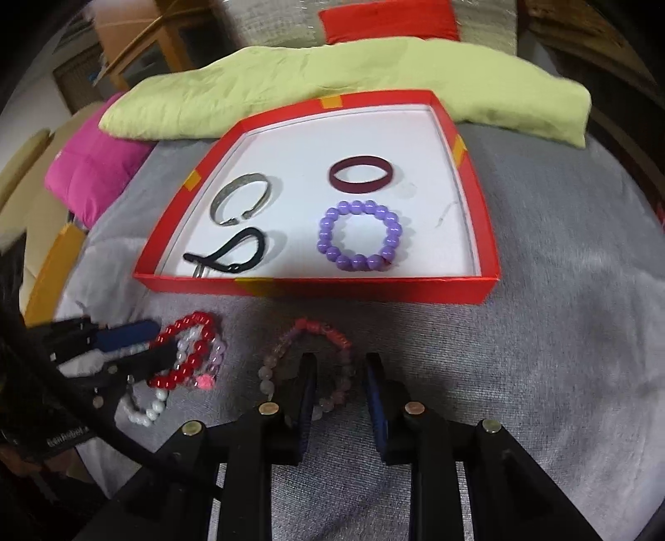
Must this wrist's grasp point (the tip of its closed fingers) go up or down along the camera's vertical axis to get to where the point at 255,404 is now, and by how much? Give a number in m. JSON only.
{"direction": "down", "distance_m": 0.024}

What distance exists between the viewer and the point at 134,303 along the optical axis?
0.190 m

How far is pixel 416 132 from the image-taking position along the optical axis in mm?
215

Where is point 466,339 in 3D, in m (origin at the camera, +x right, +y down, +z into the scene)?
(0.069, 0.024, 0.122)

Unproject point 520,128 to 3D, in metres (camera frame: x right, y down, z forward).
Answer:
(0.238, -0.213, 0.212)

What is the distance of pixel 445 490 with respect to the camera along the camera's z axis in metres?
0.044

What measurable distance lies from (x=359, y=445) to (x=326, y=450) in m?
0.016

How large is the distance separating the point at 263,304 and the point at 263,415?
9.2 cm

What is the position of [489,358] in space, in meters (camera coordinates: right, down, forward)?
(0.080, 0.034, 0.114)

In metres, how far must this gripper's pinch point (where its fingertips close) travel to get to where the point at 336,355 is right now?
0.005

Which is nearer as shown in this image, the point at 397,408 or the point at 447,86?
the point at 397,408

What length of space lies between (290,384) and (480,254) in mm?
121

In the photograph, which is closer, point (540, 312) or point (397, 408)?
point (397, 408)

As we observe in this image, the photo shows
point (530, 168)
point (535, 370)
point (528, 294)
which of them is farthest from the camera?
point (530, 168)

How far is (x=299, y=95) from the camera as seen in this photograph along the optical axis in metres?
0.262

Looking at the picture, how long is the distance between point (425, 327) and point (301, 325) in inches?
2.69

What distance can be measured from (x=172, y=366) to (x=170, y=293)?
0.073 m

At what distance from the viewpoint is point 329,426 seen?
114 mm

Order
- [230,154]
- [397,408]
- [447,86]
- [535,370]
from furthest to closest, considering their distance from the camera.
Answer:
1. [230,154]
2. [447,86]
3. [535,370]
4. [397,408]

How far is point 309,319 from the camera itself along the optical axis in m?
0.143

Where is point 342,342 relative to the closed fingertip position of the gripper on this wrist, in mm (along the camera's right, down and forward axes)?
(2, -11, 3)

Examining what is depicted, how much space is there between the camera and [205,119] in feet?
0.943

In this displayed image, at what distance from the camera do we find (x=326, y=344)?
136 millimetres

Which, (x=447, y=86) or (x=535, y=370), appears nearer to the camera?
(x=535, y=370)

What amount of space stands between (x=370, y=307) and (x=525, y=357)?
9.5 centimetres

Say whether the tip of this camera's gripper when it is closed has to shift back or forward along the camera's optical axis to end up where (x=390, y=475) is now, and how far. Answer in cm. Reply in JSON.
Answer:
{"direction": "back", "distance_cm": 3.3}

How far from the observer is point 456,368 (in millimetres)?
115
